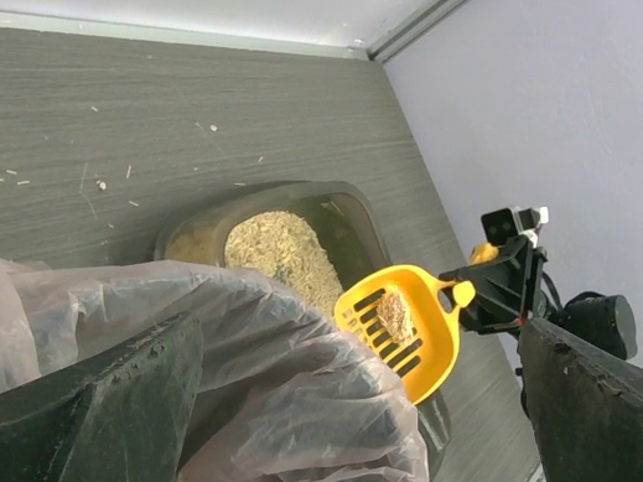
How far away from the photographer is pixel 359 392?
26.6cm

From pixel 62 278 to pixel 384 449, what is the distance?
0.542 ft

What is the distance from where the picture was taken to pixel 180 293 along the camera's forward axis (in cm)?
22.5

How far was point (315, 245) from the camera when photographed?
24.82 inches

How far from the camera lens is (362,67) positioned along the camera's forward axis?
2.830 feet

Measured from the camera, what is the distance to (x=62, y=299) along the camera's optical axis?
0.190 metres

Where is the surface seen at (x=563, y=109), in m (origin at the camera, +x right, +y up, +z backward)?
(0.347, 0.189, -0.745)

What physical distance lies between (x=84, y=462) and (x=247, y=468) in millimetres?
218

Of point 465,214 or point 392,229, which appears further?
point 465,214

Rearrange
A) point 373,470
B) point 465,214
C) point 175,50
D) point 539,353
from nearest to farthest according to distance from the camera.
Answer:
point 539,353 → point 373,470 → point 175,50 → point 465,214

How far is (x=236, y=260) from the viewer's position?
549 mm

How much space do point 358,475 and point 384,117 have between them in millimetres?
675

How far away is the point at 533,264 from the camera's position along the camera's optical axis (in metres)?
0.528

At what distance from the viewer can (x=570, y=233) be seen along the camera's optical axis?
77.2 centimetres

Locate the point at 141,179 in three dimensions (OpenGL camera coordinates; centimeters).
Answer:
(-17.2, 5.9, -53.4)

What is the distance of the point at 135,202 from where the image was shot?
52.2 cm

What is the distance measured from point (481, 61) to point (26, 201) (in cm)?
64.4

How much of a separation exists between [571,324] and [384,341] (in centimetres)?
23.6

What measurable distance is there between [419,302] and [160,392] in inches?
13.85

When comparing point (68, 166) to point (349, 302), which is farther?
point (68, 166)

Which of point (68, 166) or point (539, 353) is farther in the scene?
point (68, 166)

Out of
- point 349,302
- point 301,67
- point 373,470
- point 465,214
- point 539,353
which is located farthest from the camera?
point 465,214

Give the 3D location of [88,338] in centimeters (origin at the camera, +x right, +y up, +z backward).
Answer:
(-8.6, -3.7, -20.6)
